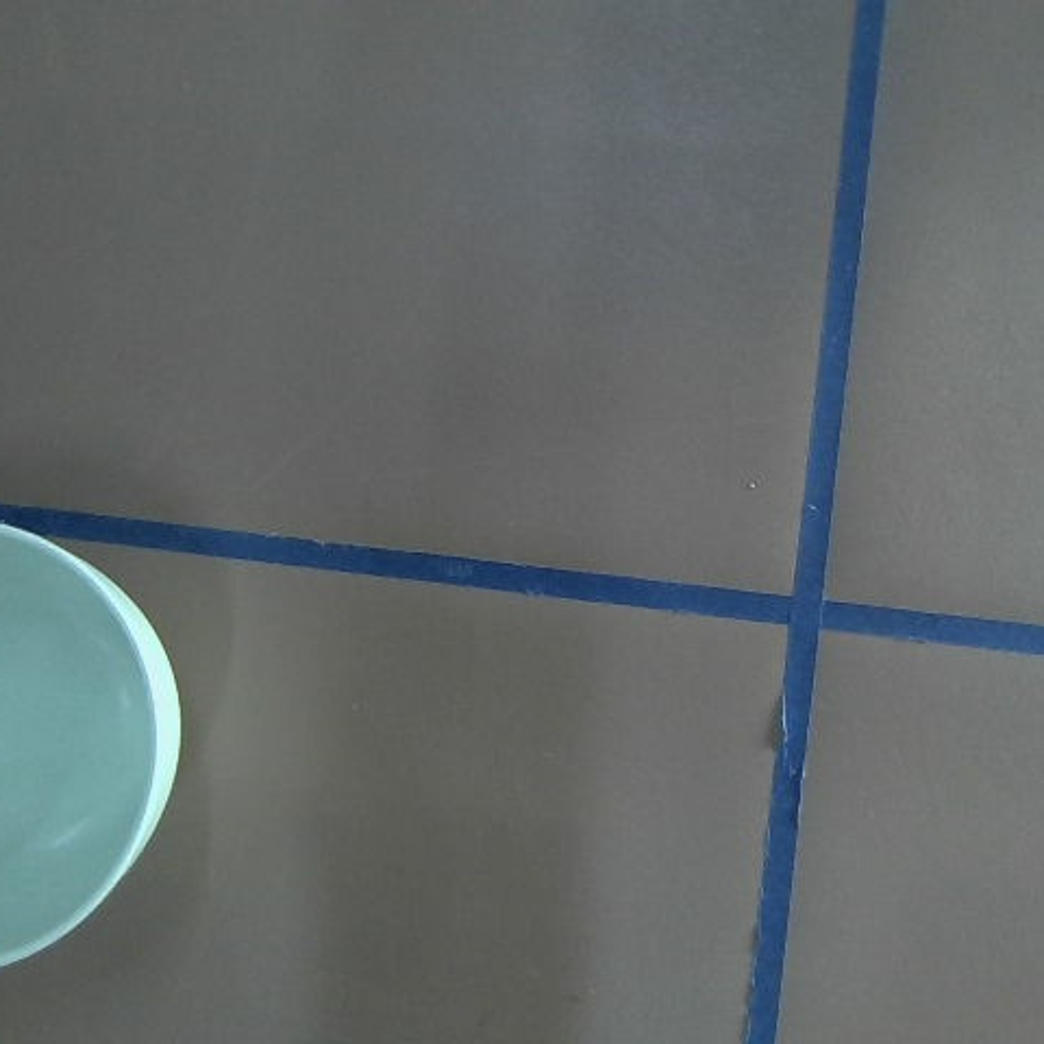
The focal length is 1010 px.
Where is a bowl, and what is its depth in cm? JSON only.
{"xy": [22, 705], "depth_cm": 35.7}
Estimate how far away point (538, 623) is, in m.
0.351
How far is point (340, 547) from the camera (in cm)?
35.8
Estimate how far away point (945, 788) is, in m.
0.339
